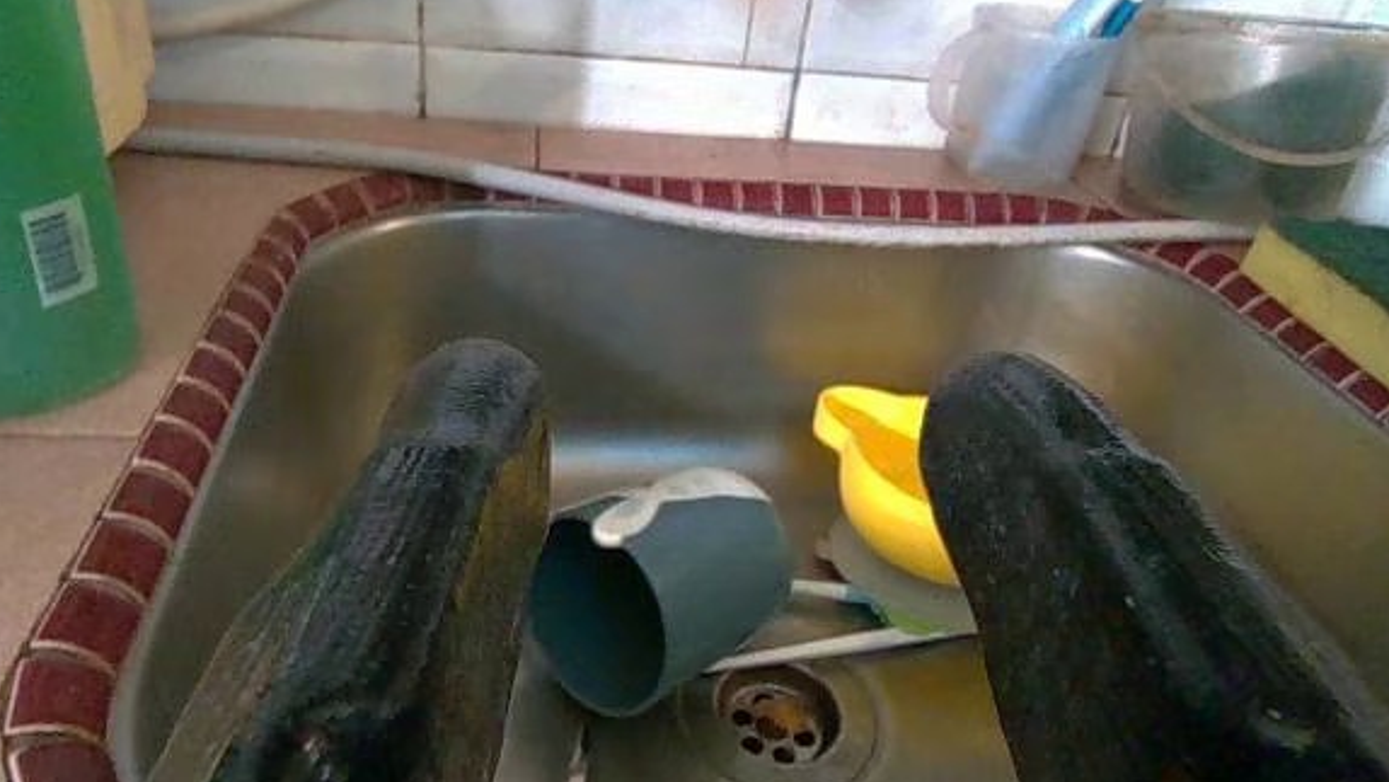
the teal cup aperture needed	7.6cm.
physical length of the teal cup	11.0cm.
